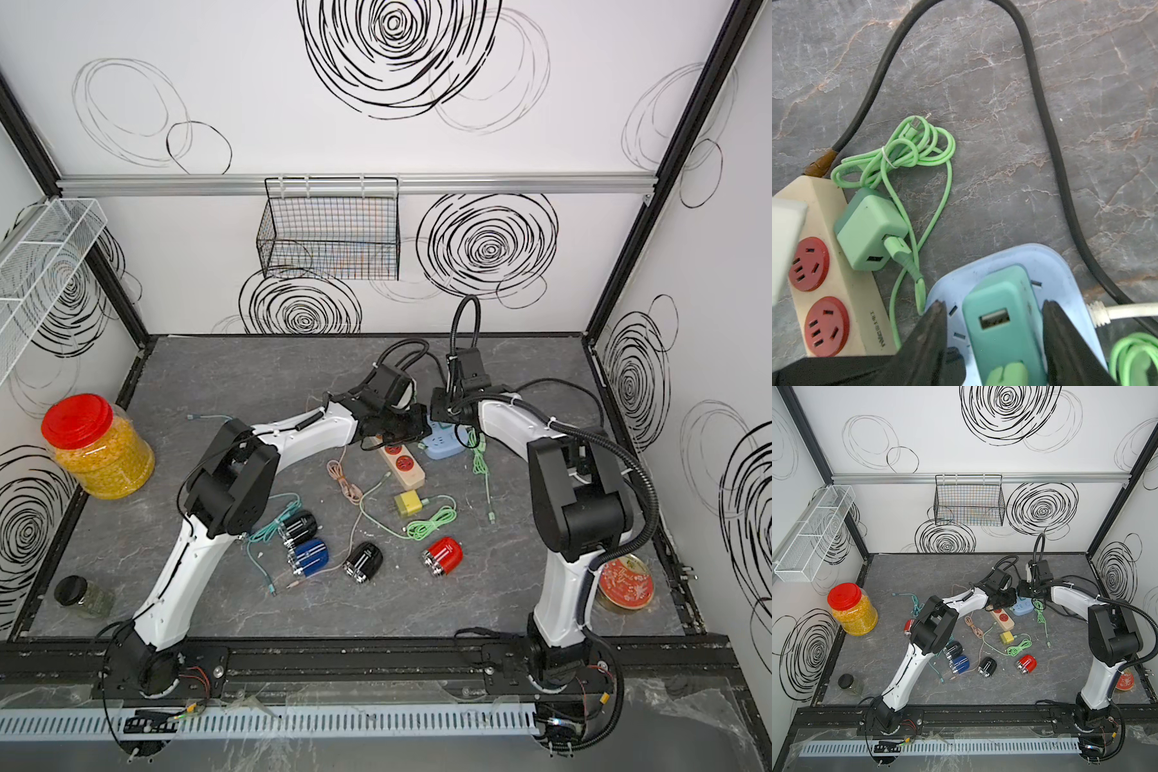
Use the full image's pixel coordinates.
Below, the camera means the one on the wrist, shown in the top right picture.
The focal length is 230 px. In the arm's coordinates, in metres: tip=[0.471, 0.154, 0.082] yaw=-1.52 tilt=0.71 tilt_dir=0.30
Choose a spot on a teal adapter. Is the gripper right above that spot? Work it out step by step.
Teal adapter: pixel (1003, 297)
Where the gripper would land: (994, 312)
Offset right in the picture ≈ 0.004 m
Offset up in the picture ≈ 0.007 m
Picture right, in the arm's axes = (cos(yaw), sin(yaw)) = (cos(-1.52), sin(-1.52)) = (0.051, -0.999)
Picture up, in the arm's axes = (-sin(yaw), cos(yaw)) = (0.999, 0.051)
Move = offset right · picture right + offset up · picture up = 0.004 · (0.051, -0.999) + 0.007 · (0.999, 0.051) = (0.007, -0.004) m
Goal = tip + move = (0.471, 0.154) + (0.007, -0.004) = (0.478, 0.150) m
Length of the move = √(0.007² + (-0.004)²) = 0.008 m
Lined up (within 0.02 m)? 0.008 < 0.02, so yes
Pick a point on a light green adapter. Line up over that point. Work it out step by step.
Light green adapter: pixel (869, 227)
Where the gripper would land: (994, 312)
Offset right in the picture ≈ -0.097 m
Offset up in the picture ≈ 0.034 m
Picture right, in the arm's axes = (cos(yaw), sin(yaw)) = (cos(-1.52), sin(-1.52)) = (0.051, -0.999)
Picture up, in the arm's axes = (-sin(yaw), cos(yaw)) = (0.999, 0.051)
Move = offset right · picture right + offset up · picture up = -0.097 · (0.051, -0.999) + 0.034 · (0.999, 0.051) = (0.029, 0.099) m
Goal = tip + move = (0.471, 0.154) + (0.029, 0.099) = (0.500, 0.253) m
Length of the move = √(0.029² + 0.099²) = 0.103 m
Already lined up (within 0.02 m)? 0.103 ≥ 0.02, so no
